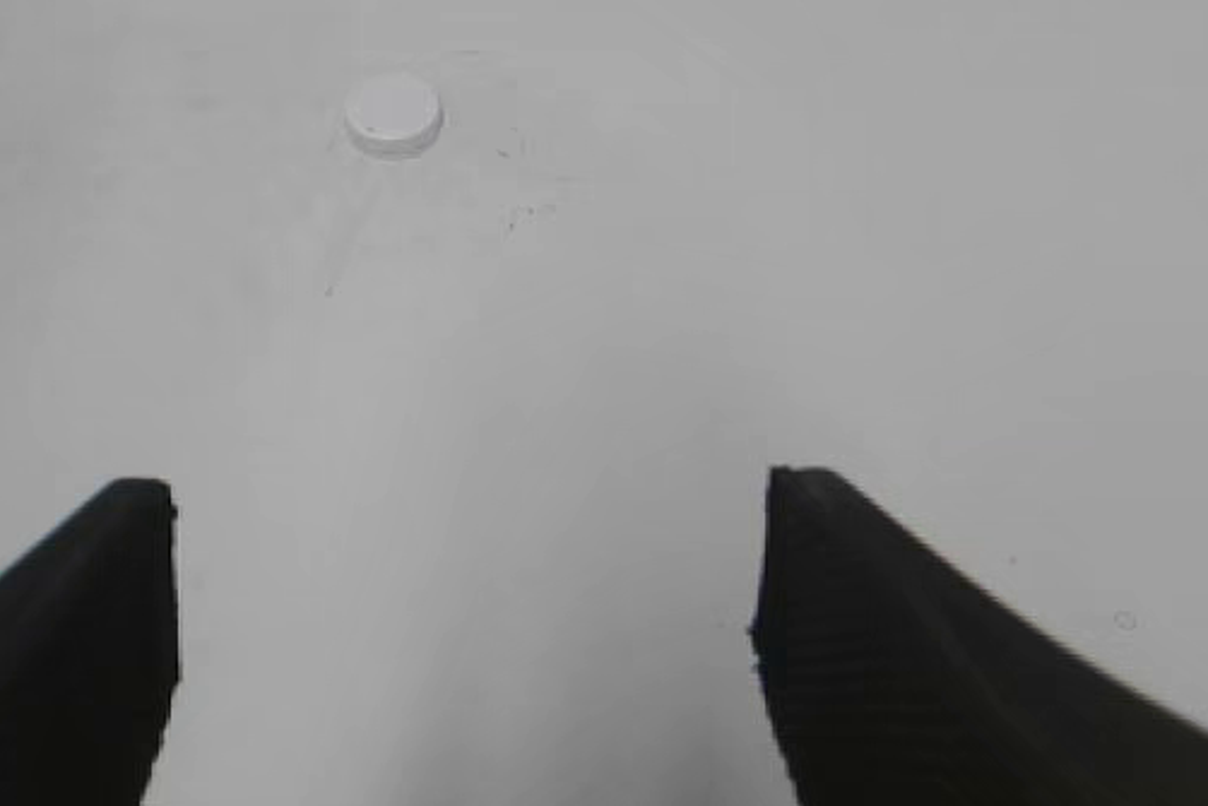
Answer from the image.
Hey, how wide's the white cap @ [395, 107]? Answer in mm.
39 millimetres, roughly.
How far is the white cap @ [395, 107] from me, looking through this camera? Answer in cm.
I'd say 49 centimetres.
